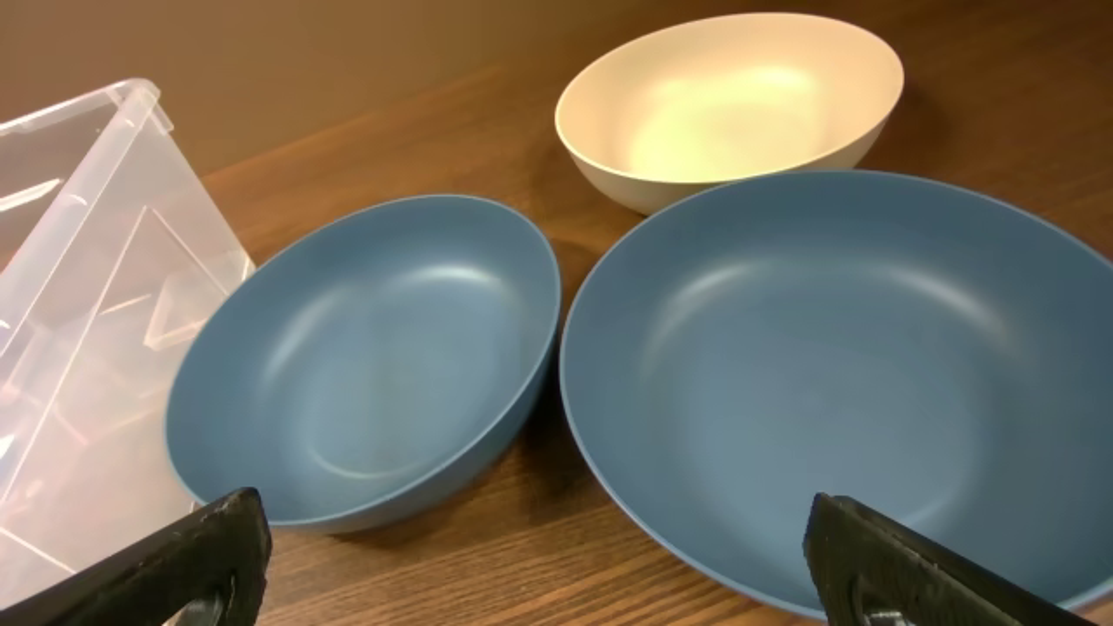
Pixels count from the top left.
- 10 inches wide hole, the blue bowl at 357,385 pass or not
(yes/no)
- Yes.
